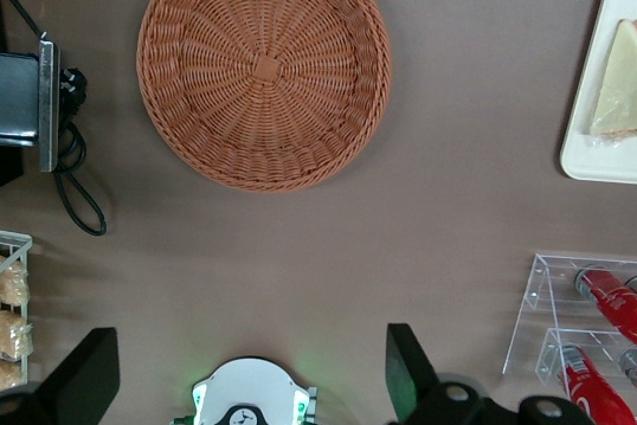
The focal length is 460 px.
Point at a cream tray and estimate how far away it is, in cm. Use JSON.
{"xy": [636, 156], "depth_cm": 61.9}
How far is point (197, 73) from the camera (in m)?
0.567
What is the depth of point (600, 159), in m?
0.620
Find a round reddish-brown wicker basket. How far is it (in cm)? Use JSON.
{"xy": [264, 62], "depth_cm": 56.5}
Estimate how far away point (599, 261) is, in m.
0.675
